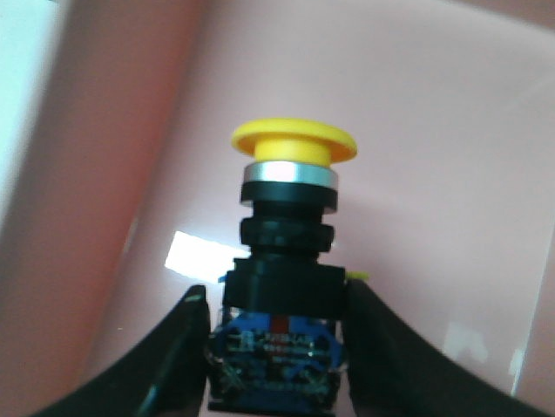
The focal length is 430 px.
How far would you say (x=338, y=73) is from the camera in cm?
25.2

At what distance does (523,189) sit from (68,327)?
0.24 m

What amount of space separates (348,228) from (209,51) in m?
0.13

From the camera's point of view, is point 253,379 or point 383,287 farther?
point 383,287

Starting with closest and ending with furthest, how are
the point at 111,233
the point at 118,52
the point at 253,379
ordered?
1. the point at 253,379
2. the point at 118,52
3. the point at 111,233

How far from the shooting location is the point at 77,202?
16.2cm

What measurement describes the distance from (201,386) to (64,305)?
0.338ft

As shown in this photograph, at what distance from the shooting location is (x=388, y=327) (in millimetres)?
89

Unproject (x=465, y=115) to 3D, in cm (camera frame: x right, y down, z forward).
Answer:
(10.9, -5.4, 25.1)

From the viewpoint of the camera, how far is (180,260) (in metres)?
0.23

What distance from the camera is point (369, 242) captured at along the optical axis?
24.0 cm

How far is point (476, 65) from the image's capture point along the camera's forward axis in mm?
254

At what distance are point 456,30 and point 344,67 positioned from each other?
0.233 feet

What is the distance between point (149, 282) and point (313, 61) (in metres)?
0.16

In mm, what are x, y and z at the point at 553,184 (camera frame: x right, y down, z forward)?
(157, -14, 248)

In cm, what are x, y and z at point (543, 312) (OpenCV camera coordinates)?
(14.4, 5.6, 23.7)

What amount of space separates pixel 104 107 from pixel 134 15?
3.6 centimetres

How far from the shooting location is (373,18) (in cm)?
25.6

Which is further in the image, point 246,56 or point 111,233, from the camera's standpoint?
point 246,56

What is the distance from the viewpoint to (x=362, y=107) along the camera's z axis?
0.25 metres

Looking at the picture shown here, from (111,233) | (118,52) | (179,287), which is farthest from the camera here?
(179,287)

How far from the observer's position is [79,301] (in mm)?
189

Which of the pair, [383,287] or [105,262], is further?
[383,287]
